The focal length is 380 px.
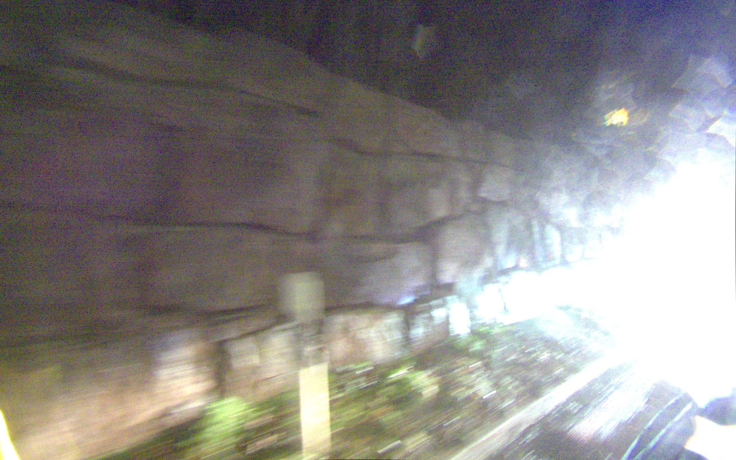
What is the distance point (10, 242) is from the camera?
177 cm

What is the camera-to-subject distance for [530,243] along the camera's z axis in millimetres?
5325

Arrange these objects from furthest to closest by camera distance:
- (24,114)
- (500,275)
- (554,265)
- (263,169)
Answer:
1. (554,265)
2. (500,275)
3. (263,169)
4. (24,114)

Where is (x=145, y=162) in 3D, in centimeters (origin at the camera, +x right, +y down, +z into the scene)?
(-126, -35, 219)

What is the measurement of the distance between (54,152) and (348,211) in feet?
6.30

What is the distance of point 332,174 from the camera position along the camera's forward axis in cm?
307

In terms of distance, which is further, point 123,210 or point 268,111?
point 268,111

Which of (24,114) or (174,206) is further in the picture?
(174,206)

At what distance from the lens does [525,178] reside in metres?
5.17

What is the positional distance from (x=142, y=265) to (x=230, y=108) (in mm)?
1099

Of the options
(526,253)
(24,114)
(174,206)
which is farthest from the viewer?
(526,253)

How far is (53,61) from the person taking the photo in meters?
1.97

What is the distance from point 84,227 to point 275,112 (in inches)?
52.0

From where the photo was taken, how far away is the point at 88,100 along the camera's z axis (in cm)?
201

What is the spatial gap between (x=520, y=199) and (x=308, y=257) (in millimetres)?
3471

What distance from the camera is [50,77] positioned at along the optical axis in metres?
1.94

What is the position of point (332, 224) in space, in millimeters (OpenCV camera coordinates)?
(-248, -6, 3070)

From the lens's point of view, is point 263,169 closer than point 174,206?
No

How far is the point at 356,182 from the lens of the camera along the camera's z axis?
321 centimetres

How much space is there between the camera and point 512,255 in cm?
484

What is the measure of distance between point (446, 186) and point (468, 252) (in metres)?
0.76

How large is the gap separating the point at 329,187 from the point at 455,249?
1705 mm

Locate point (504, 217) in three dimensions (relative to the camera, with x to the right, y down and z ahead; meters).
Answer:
(1.77, -0.09, 4.75)
